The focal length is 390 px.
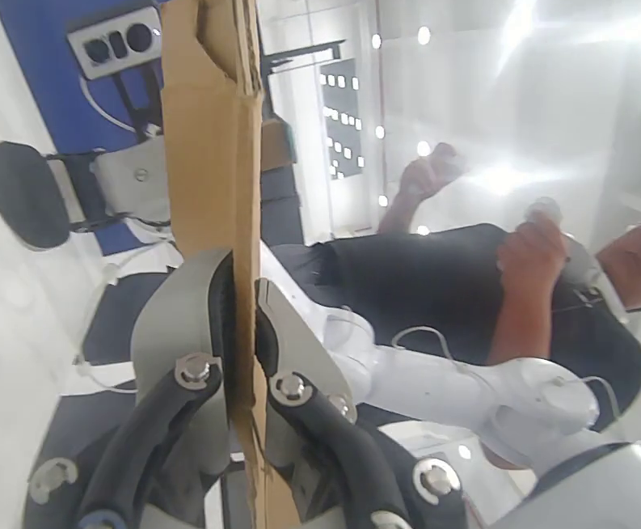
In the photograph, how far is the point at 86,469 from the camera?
6.3 centimetres

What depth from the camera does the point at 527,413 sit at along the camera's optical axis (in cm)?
53.7

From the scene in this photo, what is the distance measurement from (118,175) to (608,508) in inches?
20.53

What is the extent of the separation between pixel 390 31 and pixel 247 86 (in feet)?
24.749

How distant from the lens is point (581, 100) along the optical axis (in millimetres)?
4524

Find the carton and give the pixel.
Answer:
[206,129]

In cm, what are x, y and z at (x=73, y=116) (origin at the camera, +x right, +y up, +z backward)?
(-32.3, 19.9, -46.8)

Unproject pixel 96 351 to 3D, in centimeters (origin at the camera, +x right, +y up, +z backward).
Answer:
(-28.1, -10.9, -44.3)

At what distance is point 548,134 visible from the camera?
4901 millimetres

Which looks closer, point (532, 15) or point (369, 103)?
point (532, 15)

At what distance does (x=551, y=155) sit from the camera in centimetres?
490.6

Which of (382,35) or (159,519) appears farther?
(382,35)

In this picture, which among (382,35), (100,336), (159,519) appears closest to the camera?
(159,519)

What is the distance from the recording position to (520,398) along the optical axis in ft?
1.785

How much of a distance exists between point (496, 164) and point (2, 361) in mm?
5955

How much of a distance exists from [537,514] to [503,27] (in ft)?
19.374

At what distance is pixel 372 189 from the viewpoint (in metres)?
7.171

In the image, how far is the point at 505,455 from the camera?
1.855ft
